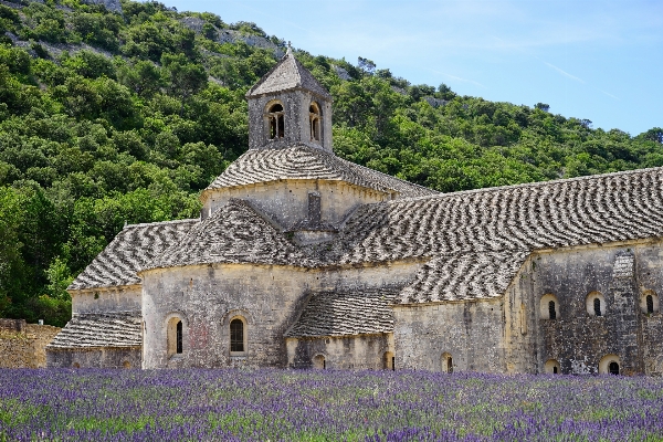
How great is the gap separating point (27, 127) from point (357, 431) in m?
72.1

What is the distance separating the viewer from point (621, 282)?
29.2 meters

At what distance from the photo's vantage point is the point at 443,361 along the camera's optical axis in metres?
29.6

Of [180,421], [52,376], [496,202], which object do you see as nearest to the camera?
[180,421]

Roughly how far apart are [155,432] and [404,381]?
10455 millimetres

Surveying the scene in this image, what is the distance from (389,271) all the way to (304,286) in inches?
134

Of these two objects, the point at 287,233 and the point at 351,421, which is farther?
the point at 287,233

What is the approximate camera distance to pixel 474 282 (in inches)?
1160

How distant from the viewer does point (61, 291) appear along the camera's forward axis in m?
53.1

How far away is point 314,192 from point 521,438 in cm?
2566

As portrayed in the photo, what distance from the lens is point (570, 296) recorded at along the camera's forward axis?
101ft

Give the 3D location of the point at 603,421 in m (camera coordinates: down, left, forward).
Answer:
(2.86, -3.89, 12.31)

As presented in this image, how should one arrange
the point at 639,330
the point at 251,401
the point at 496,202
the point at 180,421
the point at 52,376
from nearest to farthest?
the point at 180,421 → the point at 251,401 → the point at 52,376 → the point at 639,330 → the point at 496,202

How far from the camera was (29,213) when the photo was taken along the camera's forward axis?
58906mm

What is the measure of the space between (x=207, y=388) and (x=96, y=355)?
21.1 meters

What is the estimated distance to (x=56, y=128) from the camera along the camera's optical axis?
79062 mm

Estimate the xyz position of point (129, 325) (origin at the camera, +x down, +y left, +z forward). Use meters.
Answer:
(4.59, 8.87, 37.94)

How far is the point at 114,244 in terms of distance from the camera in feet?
137

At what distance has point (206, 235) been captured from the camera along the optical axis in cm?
3316

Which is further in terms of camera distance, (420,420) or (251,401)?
(251,401)

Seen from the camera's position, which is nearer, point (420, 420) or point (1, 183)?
point (420, 420)

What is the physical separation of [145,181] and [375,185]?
4145 centimetres

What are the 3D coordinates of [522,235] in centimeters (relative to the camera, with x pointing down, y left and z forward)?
(55, -705, 3189)
